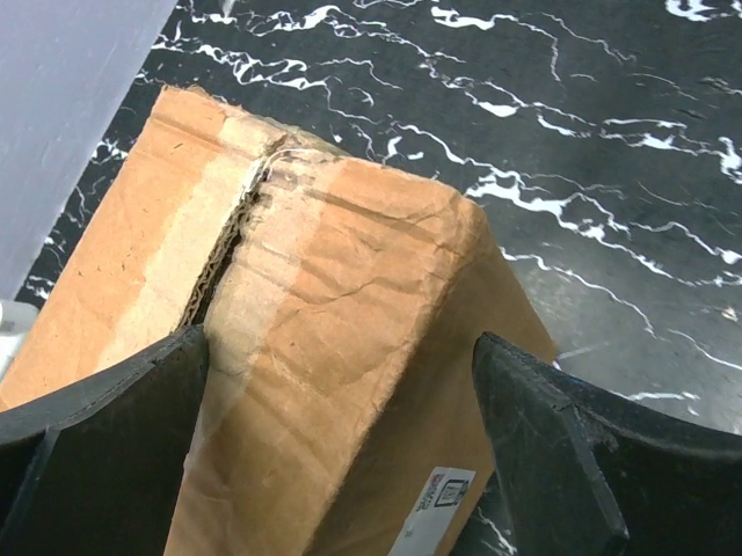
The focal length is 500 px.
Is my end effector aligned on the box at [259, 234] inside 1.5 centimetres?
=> nope
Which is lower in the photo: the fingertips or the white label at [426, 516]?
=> the white label at [426, 516]
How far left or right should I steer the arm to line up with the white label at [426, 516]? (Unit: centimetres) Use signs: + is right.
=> 3.0
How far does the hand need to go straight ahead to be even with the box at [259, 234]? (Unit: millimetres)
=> 22
